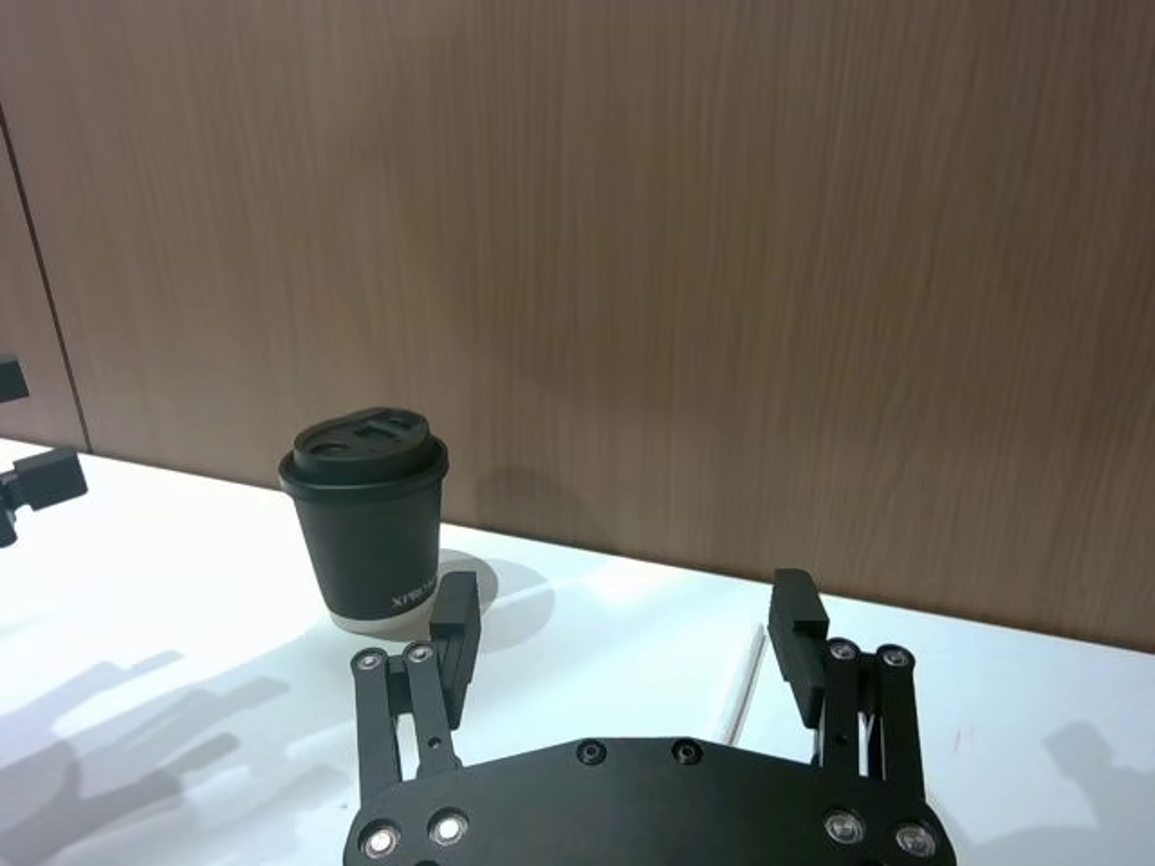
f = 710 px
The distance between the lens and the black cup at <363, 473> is 0.35 m.
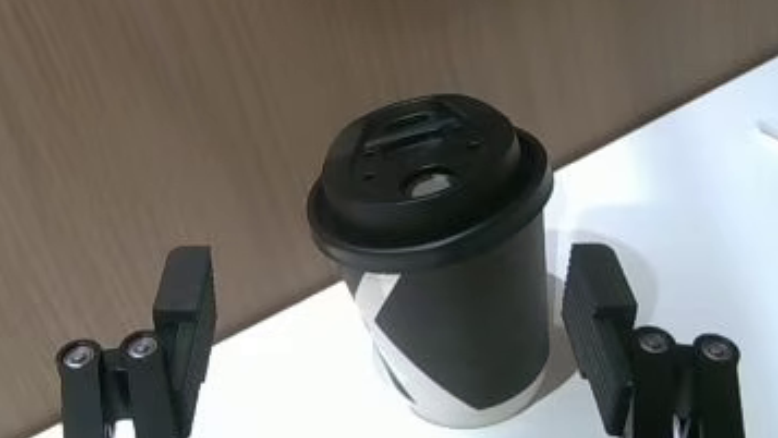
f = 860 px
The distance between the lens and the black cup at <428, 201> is 0.28 m.
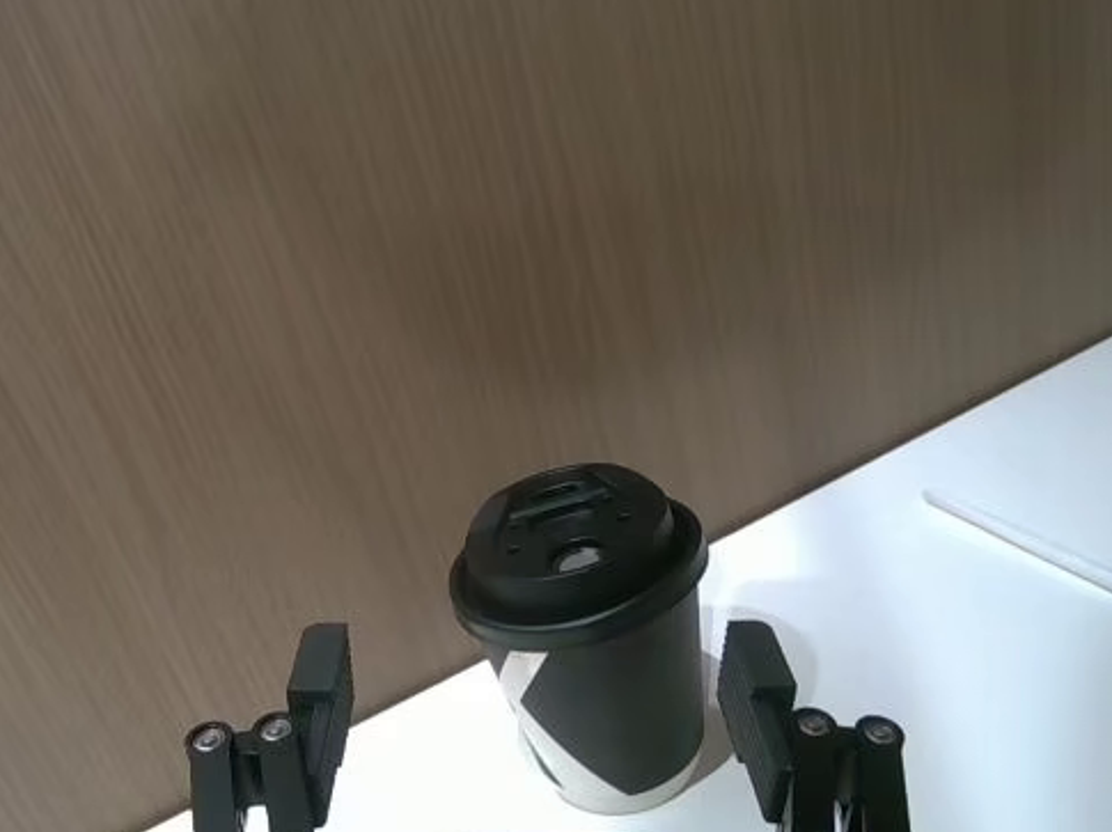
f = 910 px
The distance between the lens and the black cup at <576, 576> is 0.28 m.
